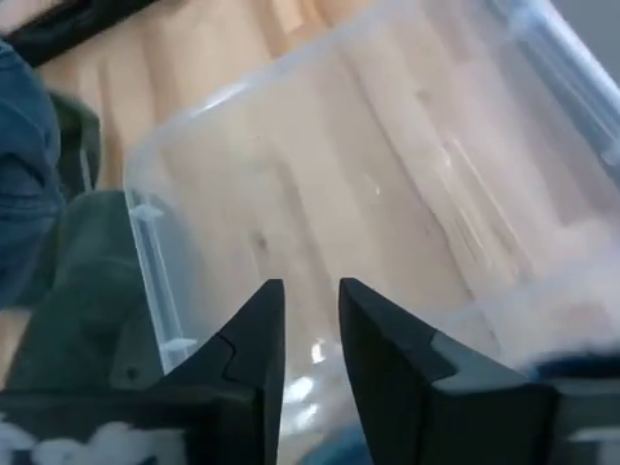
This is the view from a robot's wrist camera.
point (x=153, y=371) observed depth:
0.300 metres
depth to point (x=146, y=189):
0.442 metres
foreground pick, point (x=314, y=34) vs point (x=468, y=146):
point (x=468, y=146)
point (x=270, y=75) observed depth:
0.447 metres
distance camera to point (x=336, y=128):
0.406 metres
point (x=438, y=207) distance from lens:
0.357 metres
